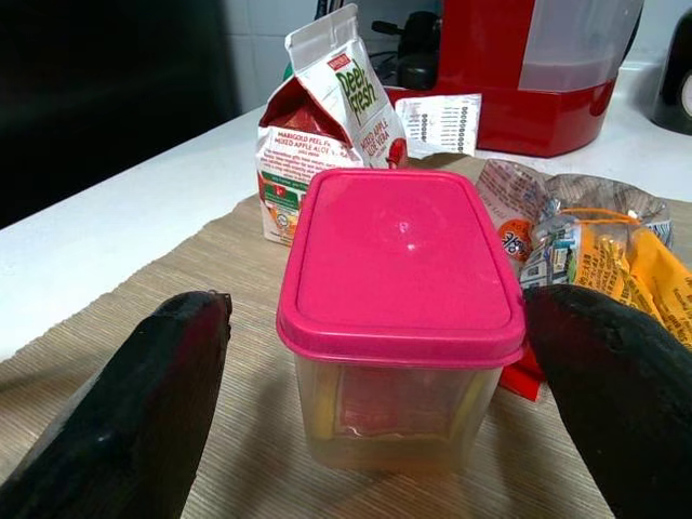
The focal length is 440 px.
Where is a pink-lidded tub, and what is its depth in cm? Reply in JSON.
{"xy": [403, 317], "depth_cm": 10.3}
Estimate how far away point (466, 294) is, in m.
0.109
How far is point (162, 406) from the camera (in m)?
0.062
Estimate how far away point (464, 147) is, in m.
0.345
